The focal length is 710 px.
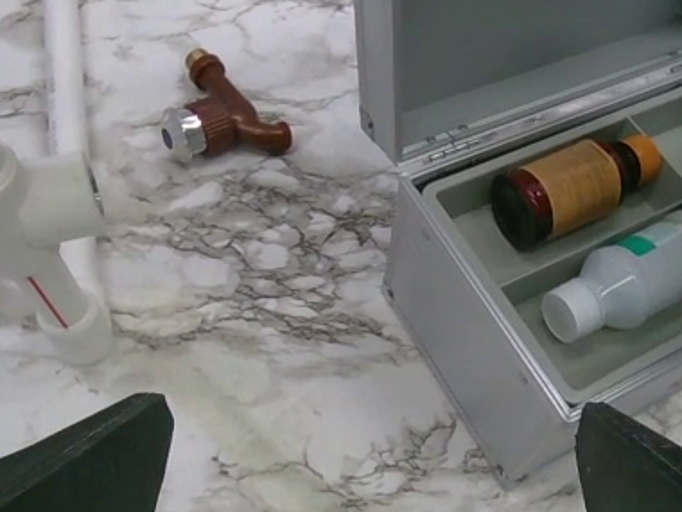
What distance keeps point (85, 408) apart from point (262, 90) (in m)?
0.284

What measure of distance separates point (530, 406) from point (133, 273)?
279mm

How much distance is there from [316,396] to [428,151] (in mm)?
164

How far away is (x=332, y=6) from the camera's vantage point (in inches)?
25.16

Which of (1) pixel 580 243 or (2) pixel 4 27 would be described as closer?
(1) pixel 580 243

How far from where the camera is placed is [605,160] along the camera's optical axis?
390mm

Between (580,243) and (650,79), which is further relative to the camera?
(650,79)

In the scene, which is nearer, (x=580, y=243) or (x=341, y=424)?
(x=580, y=243)

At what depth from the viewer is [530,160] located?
1.341 ft

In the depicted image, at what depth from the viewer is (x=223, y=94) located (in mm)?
542

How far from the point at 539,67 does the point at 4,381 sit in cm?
37.9

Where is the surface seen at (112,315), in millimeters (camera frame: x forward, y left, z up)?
(463, 147, -39)

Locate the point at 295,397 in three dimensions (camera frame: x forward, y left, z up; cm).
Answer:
(43.5, 2.8, -8.8)

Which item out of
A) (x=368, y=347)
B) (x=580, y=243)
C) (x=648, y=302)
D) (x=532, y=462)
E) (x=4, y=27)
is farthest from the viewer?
(x=4, y=27)

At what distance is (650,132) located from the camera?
443 mm

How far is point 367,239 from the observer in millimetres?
503

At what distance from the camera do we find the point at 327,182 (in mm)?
530

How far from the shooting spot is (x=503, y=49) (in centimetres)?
41.7

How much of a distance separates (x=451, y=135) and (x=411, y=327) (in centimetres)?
12.8

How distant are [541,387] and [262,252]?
237 mm

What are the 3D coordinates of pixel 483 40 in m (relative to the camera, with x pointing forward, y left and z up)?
(0.407, -0.081, 0.121)

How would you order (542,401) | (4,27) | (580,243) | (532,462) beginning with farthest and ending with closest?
1. (4,27)
2. (580,243)
3. (532,462)
4. (542,401)

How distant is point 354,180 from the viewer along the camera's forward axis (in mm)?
533
